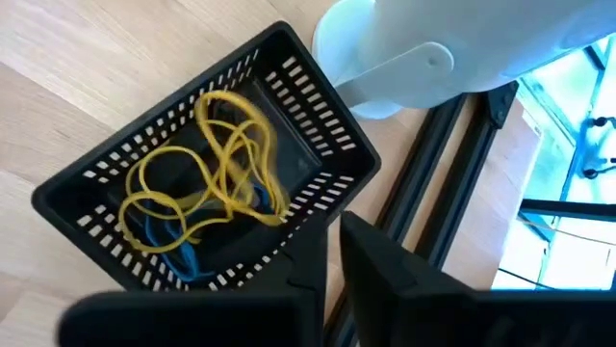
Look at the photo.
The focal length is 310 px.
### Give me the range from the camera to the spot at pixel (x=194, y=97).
About 16.9 cm from the camera.

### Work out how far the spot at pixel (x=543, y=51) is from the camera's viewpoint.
It's about 13.4 cm away.

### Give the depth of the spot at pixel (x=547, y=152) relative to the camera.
It's roughly 196.4 cm from the lens.

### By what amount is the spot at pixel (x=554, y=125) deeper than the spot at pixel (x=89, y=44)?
About 181.8 cm further away.

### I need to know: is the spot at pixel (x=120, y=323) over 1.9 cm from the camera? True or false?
True.

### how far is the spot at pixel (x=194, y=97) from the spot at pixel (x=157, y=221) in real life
I get 8.2 cm.

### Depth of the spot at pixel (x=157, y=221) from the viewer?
Its depth is about 19.4 cm.

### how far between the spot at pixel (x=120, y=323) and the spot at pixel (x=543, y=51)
Estimated: 17.3 cm.

